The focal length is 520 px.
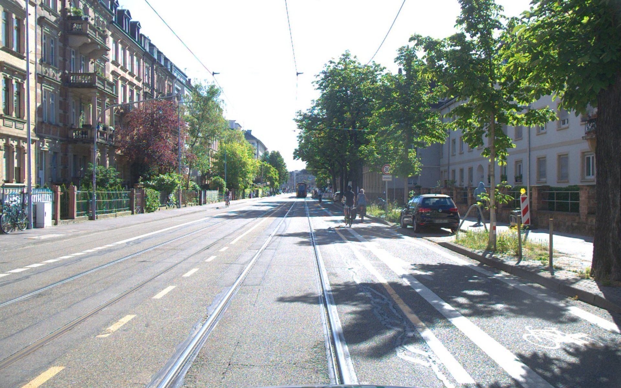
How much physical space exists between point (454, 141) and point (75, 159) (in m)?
35.5

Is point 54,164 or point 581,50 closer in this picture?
point 581,50

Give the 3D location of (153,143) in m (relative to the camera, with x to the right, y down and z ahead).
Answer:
(-13.06, -3.64, 41.95)

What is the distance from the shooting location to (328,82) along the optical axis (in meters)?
48.9

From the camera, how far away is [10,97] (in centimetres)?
2986

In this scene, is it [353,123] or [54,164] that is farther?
[353,123]

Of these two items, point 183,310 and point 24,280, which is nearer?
point 183,310

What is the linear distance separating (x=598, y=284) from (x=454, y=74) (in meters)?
6.96

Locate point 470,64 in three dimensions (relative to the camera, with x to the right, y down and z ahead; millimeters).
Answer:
(3924, -3059, 13233)

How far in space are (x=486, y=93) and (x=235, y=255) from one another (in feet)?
25.5

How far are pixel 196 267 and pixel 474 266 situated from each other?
5607 mm

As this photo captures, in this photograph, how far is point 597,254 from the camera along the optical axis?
8.48 meters

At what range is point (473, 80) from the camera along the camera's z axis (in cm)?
1313

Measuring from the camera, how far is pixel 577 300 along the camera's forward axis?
7.36 m

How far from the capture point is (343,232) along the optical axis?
61.1ft

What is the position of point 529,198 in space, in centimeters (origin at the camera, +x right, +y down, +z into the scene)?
(852, 28, 2074)

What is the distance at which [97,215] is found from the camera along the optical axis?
2702cm

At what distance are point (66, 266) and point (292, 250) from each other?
210 inches

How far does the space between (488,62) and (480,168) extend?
108 feet

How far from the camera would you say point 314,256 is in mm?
12112

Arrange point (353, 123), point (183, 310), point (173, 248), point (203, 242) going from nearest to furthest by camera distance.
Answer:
point (183, 310)
point (173, 248)
point (203, 242)
point (353, 123)

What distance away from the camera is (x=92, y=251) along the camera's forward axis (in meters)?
12.9

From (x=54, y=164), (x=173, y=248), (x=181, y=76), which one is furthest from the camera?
(x=181, y=76)
